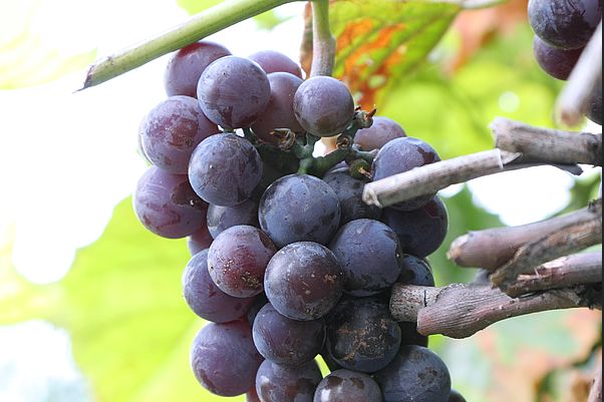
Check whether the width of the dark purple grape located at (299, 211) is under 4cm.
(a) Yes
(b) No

a

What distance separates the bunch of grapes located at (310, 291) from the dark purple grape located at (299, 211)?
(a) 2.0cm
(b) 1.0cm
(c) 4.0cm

a

